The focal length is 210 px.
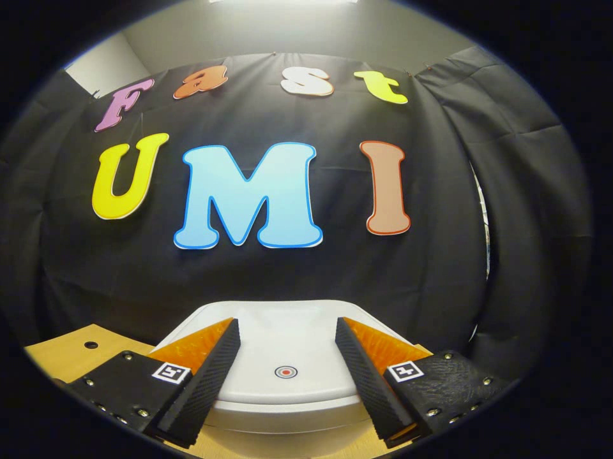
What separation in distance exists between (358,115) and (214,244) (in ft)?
1.921

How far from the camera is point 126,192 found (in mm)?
398

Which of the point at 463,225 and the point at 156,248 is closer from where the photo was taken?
the point at 156,248

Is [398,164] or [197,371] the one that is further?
[398,164]

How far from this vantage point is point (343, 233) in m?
0.483

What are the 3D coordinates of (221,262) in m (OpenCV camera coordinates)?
(-0.190, 0.086, 0.425)

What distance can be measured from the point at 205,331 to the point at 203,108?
67.1cm

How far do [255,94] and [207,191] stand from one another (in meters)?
0.405

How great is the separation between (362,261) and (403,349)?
1.353ft

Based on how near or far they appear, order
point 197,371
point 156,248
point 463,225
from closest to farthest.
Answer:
point 197,371 < point 156,248 < point 463,225

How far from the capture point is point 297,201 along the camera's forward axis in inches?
17.83

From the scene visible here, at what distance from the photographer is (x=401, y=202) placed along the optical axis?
523mm

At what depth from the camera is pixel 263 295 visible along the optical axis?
0.442 meters

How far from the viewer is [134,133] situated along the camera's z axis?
42.0cm

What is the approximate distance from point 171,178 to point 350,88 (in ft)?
2.214

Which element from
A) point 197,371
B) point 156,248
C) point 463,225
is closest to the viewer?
point 197,371

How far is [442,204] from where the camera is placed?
0.527 m

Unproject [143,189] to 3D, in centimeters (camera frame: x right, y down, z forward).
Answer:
(-43.3, -12.8, 40.7)

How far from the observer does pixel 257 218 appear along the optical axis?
0.438 meters

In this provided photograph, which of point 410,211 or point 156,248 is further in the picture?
point 410,211

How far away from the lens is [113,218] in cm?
38.4

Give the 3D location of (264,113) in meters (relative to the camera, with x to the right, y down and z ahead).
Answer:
(-0.112, -0.378, 0.485)

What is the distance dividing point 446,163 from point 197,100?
2.792 ft
